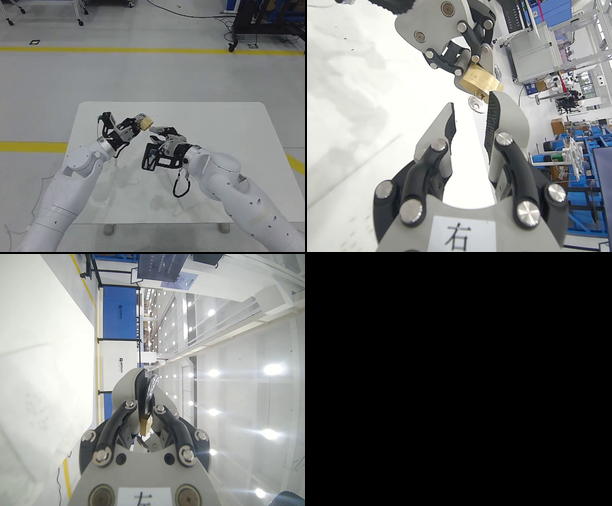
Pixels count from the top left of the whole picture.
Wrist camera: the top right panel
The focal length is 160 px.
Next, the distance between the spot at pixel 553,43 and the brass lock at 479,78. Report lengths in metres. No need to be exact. Close to 3.33 metres.
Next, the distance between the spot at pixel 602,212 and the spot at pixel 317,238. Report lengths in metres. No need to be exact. Close to 2.95 metres.
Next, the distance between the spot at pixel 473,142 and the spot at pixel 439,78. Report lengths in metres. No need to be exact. Close to 0.24 metres.
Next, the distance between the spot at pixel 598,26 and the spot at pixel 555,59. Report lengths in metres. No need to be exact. Close to 0.91 metres.
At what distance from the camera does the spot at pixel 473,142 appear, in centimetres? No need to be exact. The camera is 54 centimetres from the spot at pixel 473,142.
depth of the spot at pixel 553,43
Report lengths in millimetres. Around 2605 millimetres.
